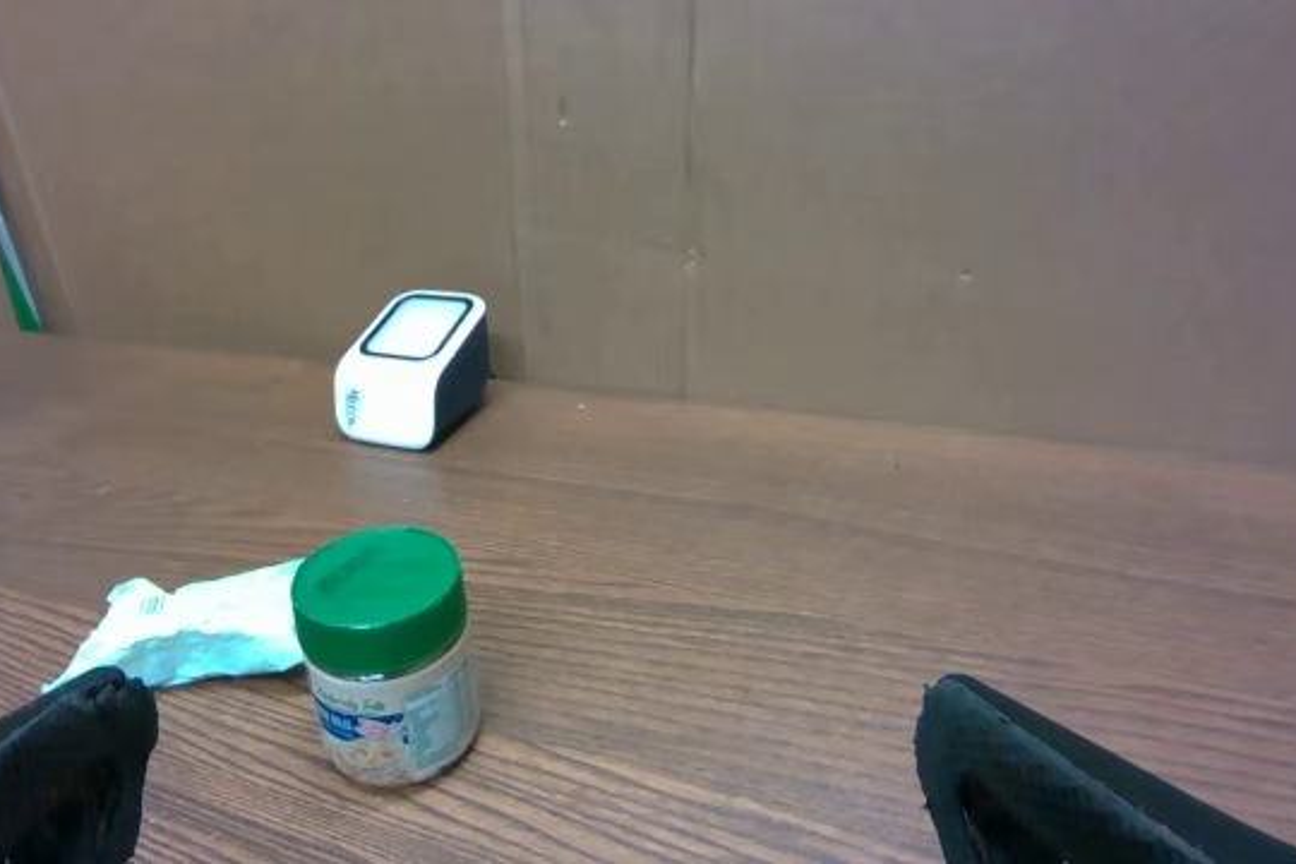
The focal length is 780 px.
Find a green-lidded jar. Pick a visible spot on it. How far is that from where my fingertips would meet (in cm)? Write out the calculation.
Where the fingertips would meet: at (548, 714), depth ~ 9.5 cm
Green-lidded jar: at (378, 589), depth ~ 29.3 cm
Ahead = object depth - fingertip depth = 29.3 - 9.5 = 19.8 cm
Right of the fingertips ~ -6.5 cm
Down from the fingertips ~ 2.6 cm
Straight-line distance = sqrt(ahead**2 + right**2 + down**2) = sqrt(19.8**2 + (-6.5)**2 + 2.6**2) = 21.0 cm
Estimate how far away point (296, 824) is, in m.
0.30
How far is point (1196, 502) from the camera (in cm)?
47.0
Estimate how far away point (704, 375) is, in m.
0.64
